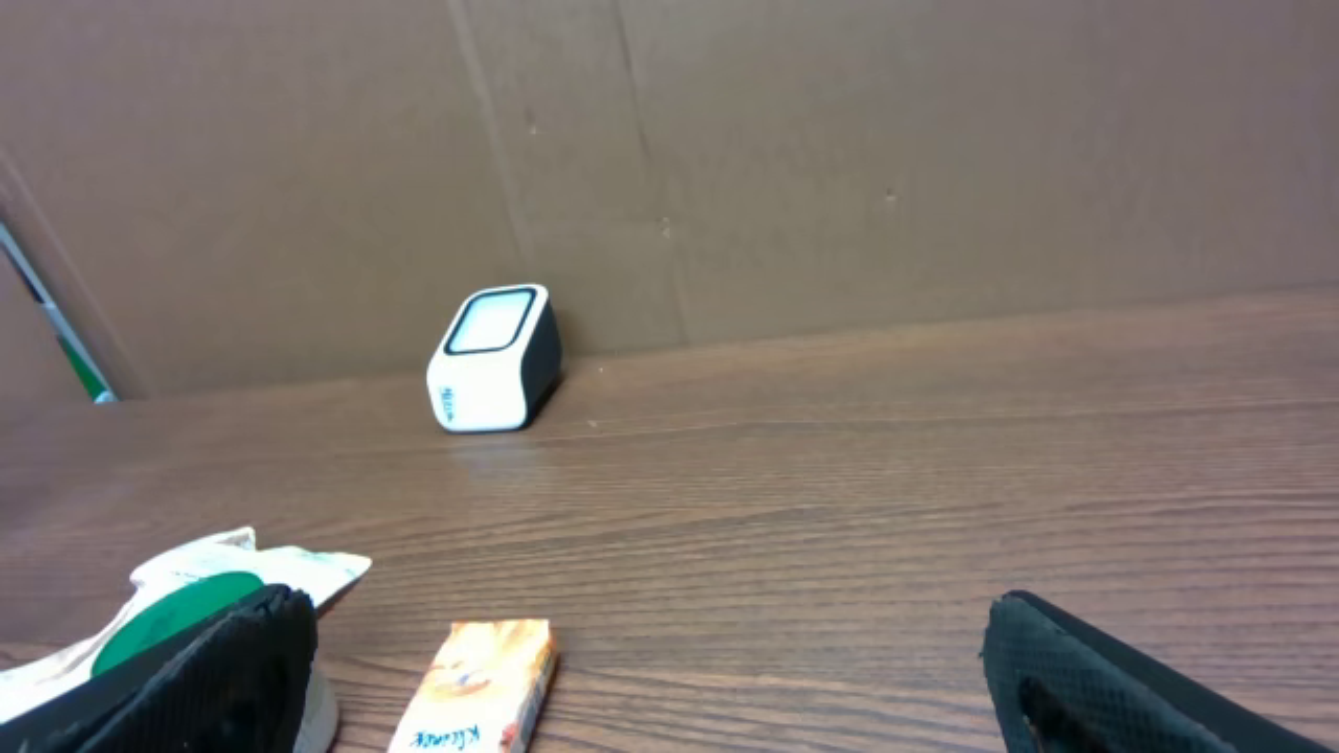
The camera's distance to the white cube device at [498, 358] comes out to 22.0 inches.
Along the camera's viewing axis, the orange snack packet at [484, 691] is 11.7 inches out.
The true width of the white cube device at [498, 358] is 4.5 inches.
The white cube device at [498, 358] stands 3.4 inches high.
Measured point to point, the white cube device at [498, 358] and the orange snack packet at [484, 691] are 12.1 inches apart.
